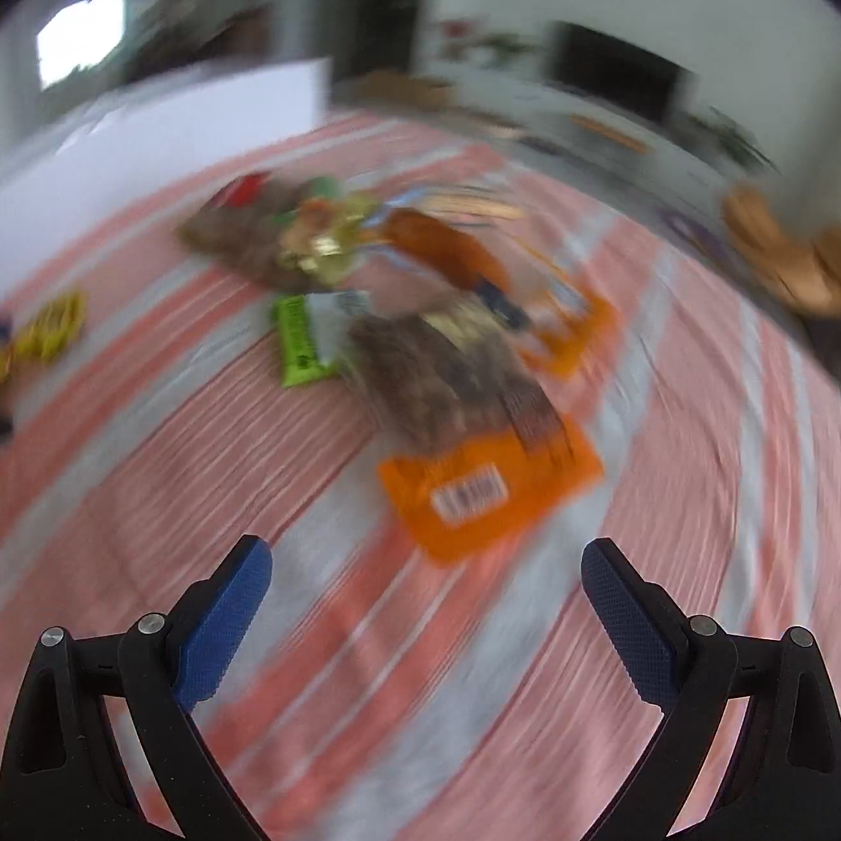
<question>If the robot picked up the small green packet at <311, 322> and carried it over to the orange packet at <494, 486>, would it move up or down in the image?</question>
<answer>Down.</answer>
<question>is the orange packet at <494, 486> too wide for a gripper opening of 3.2 centimetres?</question>
<answer>Yes.</answer>
<question>The small green packet at <311, 322> is fixed in place; which horizontal direction should the orange packet at <494, 486> be shifted to reach it?</question>
<answer>Left.</answer>
